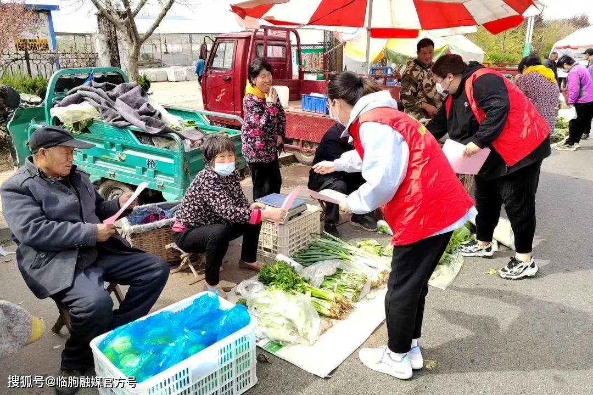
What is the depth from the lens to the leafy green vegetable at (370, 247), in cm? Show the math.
Edge pixels: (355, 243), (382, 251)
Real span across the view ≈ 27.5 cm
Apparent span = √((382 - 355)² + (251 - 243)²) = 28 px
Focal length ≈ 440 px
Depth = focal length · real span / apparent span = 440 · 27.5 / 28 = 432.1 cm
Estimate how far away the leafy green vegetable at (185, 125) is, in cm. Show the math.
Edge pixels: (170, 126), (195, 121)
Real span across the view ≈ 31.2 cm
Apparent span = √((195 - 170)² + (126 - 121)²) = 25 px
Depth = focal length · real span / apparent span = 440 · 31.2 / 25 = 549.1 cm
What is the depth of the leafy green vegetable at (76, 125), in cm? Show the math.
Edge pixels: (63, 127), (93, 119)
Real span across the view ≈ 34.1 cm
Apparent span = √((93 - 63)² + (127 - 119)²) = 31 px
Depth = focal length · real span / apparent span = 440 · 34.1 / 31 = 484.0 cm
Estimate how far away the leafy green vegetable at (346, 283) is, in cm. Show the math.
Edge pixels: (324, 276), (362, 292)
Real span across the view ≈ 31.8 cm
Apparent span = √((362 - 324)² + (292 - 276)²) = 41 px
Depth = focal length · real span / apparent span = 440 · 31.8 / 41 = 341.3 cm
